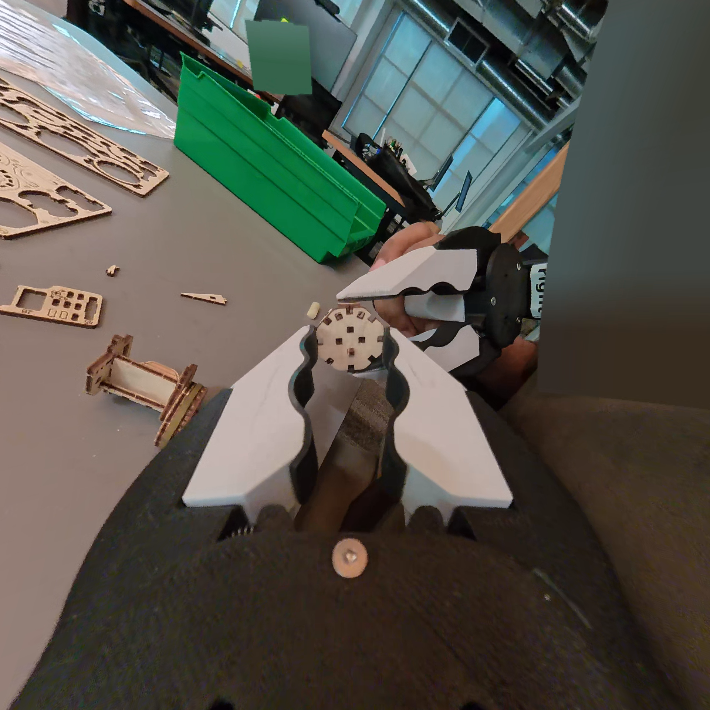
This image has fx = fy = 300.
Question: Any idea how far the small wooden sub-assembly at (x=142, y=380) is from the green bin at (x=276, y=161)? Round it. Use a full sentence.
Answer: Between the small wooden sub-assembly at (x=142, y=380) and the green bin at (x=276, y=161), the distance is 36 cm.

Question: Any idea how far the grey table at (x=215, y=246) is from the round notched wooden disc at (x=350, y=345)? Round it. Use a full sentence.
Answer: Between the grey table at (x=215, y=246) and the round notched wooden disc at (x=350, y=345), the distance is 24 cm.

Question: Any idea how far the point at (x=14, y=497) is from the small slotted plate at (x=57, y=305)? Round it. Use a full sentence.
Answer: Between the point at (x=14, y=497) and the small slotted plate at (x=57, y=305), the distance is 10 cm.

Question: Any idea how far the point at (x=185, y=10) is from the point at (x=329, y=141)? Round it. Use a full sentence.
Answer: Between the point at (x=185, y=10) and the point at (x=329, y=141), the distance is 182 cm.

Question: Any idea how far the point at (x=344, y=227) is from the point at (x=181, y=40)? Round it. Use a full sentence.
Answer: Between the point at (x=344, y=227) and the point at (x=181, y=40), the distance is 253 cm.

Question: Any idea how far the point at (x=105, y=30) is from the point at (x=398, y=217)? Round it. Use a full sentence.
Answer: Between the point at (x=105, y=30) and the point at (x=398, y=217), the distance is 286 cm.

